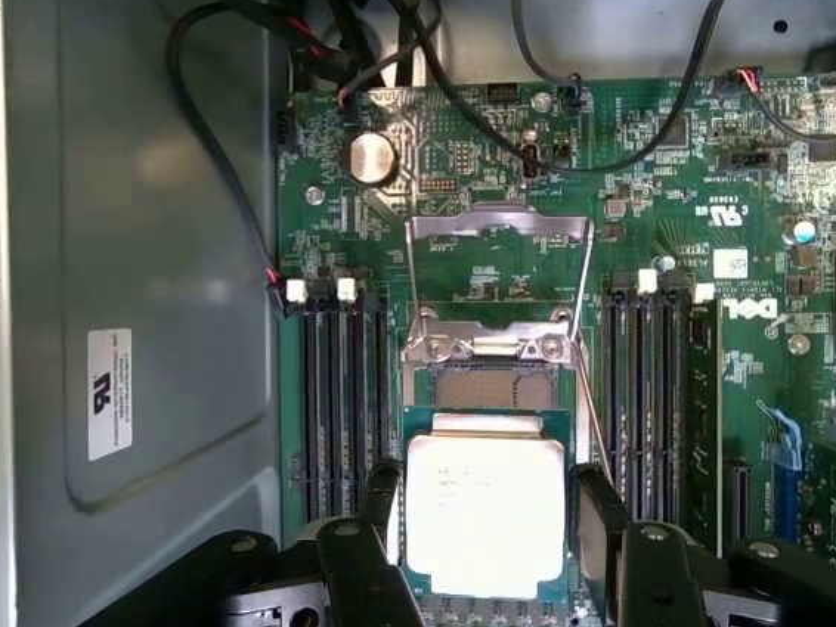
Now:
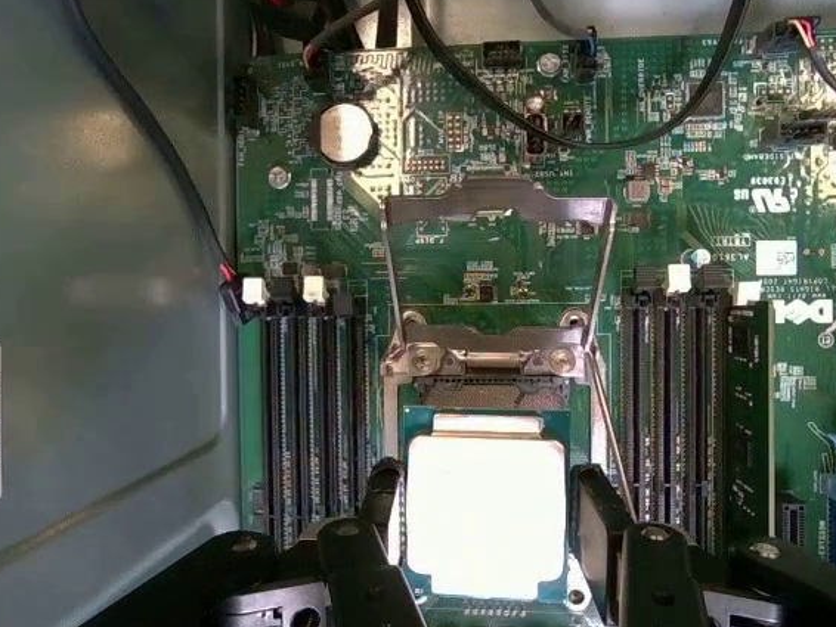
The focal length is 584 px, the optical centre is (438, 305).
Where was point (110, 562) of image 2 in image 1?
[193, 504]
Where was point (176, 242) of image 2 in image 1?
[236, 251]
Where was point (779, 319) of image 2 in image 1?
[732, 314]
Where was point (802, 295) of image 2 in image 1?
[752, 295]
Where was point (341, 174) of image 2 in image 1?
[367, 193]
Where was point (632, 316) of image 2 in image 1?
[610, 312]
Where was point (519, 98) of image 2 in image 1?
[516, 129]
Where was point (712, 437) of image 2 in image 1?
[677, 413]
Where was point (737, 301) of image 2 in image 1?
[695, 300]
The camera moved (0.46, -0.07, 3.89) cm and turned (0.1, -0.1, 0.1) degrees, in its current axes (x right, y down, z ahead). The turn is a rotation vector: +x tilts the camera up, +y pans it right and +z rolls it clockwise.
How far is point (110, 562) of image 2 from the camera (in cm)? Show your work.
Same point in image 1: (193, 504)
Lens distortion: small
With the camera's turn undone = (193, 504) rotated by (-0.1, 0.1, -0.1) degrees = (194, 505)
Parallax in x = 194 − 110 = 84 px
Pixels from centre = 194 − 438 = -244 px
Depth = (focal length × move right − pixels from centre × move ahead) ÷ parallax = (584 × 0.46 − (-244) × 3.89) ÷ 84 = (268.64 − (-949.16)) ÷ 84 = 1217.8 ÷ 84 = 14.5 cm
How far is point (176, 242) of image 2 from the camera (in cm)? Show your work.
Same point in image 1: (236, 251)
Lens distortion: small
With the camera's turn undone = (236, 251) rotated by (-0.1, 0.1, -0.1) degrees = (237, 252)
Parallax in x = 237 − 176 = 61 px
Pixels from centre = 237 − 438 = -201 px
Depth = (focal length × move right − pixels from centre × move ahead) ÷ parallax = (584 × 0.46 − (-201) × 3.89) ÷ 61 = (268.64 − (-781.89)) ÷ 61 = 1050.53 ÷ 61 = 17.2 cm
